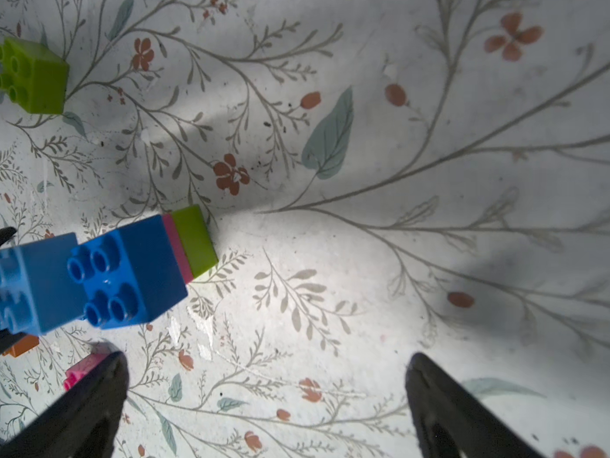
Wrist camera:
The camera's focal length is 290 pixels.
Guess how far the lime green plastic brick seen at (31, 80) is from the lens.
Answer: 16.8 cm, roughly.
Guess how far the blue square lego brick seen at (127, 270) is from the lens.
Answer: 9.8 cm, roughly.
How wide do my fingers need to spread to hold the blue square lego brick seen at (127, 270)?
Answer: Probably around 3.4 cm.
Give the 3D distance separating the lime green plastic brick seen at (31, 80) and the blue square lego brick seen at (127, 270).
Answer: Looks like 14.3 cm.
